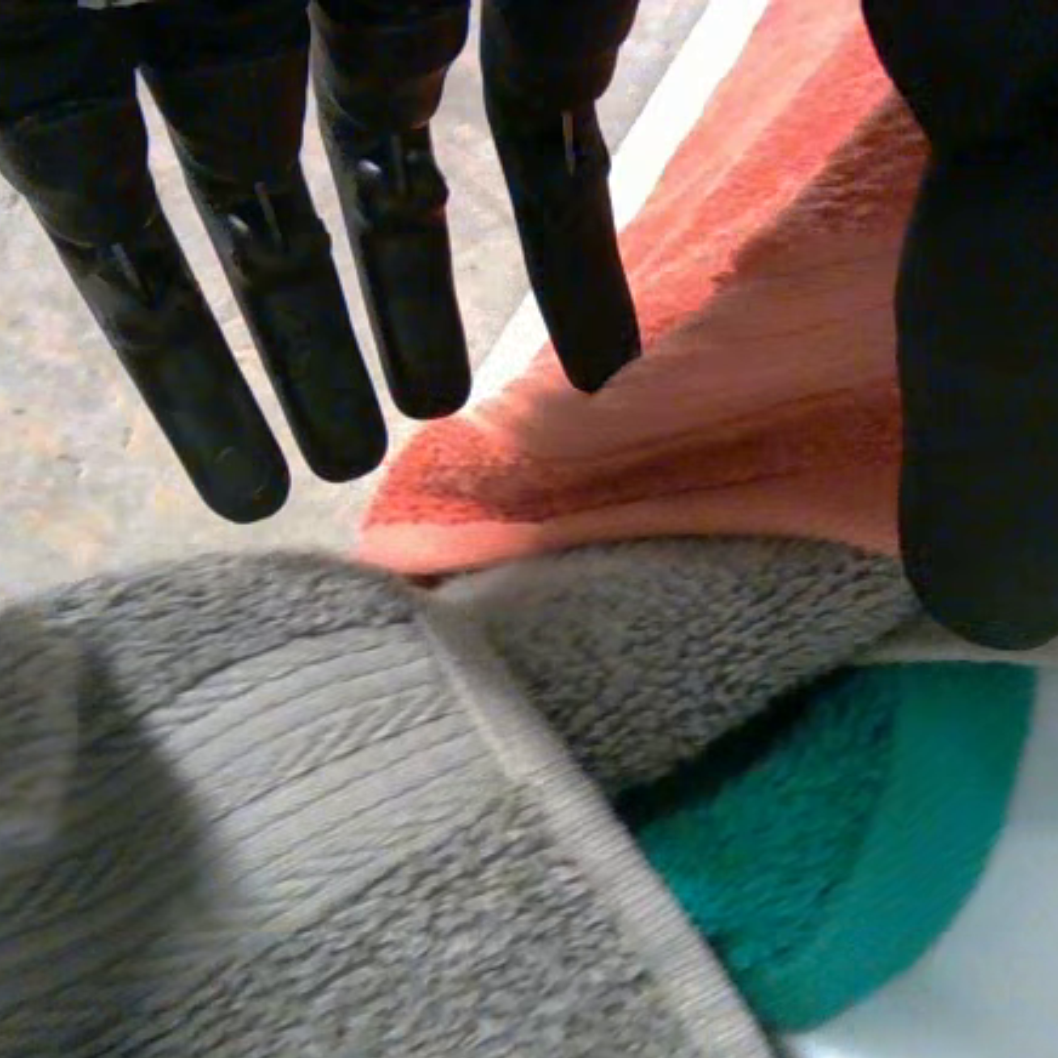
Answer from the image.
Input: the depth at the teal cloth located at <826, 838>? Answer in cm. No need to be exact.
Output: 12 cm
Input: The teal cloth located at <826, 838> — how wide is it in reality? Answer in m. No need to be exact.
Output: 0.04 m
